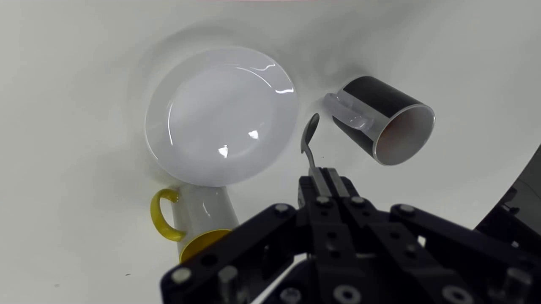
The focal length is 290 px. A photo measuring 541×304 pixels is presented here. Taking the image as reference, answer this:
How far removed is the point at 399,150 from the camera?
15.28 inches

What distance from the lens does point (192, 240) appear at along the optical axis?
32.9cm

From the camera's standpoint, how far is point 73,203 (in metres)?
0.358

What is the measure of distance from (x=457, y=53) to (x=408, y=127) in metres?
0.165

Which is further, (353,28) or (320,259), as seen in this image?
(353,28)

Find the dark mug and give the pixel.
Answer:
[378, 115]

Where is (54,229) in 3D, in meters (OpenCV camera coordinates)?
(-0.269, 0.099, 0.369)

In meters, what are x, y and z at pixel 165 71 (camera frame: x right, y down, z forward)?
(-0.108, -0.086, 0.311)

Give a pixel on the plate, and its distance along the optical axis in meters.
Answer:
[219, 122], 0.364 meters

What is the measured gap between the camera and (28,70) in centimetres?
26.7

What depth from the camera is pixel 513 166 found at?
735 millimetres

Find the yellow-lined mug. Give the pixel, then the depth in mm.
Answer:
(204, 210), 361 mm

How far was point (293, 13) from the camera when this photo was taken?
0.325m

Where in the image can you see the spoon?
[312, 132]

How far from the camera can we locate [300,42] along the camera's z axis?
0.347m

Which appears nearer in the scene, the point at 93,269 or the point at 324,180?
the point at 324,180

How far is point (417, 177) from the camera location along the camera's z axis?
60.3 cm

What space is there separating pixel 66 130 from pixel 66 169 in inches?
2.04

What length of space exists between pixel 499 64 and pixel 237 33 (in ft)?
1.538

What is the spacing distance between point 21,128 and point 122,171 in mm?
106

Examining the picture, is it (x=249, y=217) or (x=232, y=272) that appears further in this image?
(x=249, y=217)
